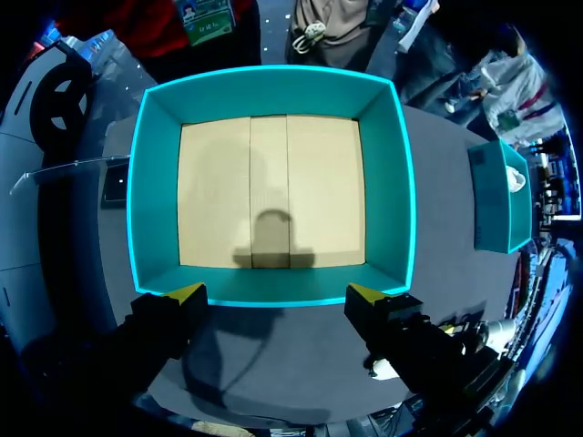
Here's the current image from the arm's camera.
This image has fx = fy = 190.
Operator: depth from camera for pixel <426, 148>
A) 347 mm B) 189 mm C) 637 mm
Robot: A
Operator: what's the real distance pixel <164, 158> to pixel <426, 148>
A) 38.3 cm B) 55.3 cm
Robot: B
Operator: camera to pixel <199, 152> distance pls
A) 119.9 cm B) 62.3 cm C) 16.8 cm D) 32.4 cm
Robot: D
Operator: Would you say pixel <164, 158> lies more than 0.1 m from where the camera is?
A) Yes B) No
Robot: A
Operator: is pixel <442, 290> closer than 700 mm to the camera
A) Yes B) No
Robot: A
